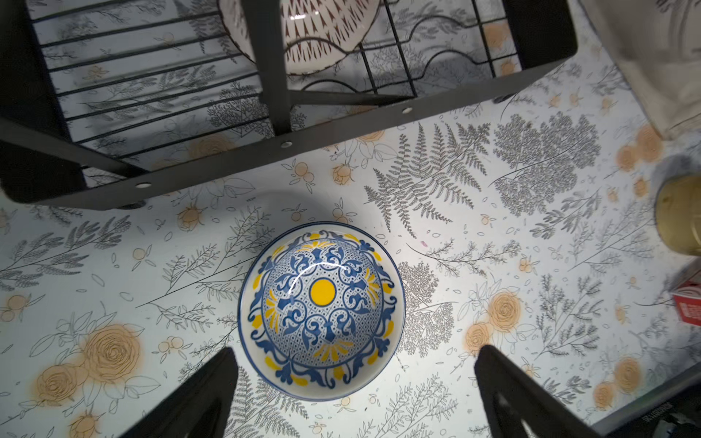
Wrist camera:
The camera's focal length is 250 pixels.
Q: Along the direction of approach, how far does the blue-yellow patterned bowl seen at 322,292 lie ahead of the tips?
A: approx. 4.2 in
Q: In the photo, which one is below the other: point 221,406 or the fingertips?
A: point 221,406
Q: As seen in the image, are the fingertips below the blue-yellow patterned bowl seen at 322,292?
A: yes
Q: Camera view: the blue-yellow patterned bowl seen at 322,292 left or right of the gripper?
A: left
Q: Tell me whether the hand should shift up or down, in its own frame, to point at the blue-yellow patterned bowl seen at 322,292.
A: down
